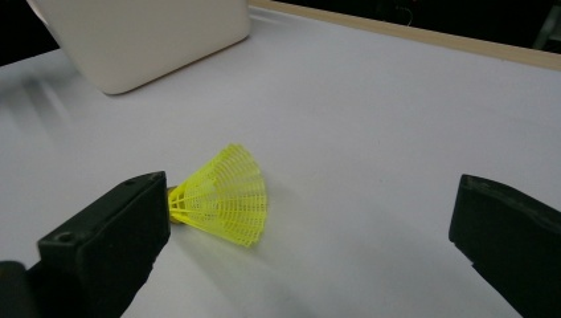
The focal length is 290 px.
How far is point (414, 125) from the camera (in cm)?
25.7
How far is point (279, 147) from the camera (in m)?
0.26
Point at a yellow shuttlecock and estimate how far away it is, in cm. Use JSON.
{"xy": [209, 207], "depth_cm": 16.5}
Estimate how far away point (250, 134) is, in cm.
27.8
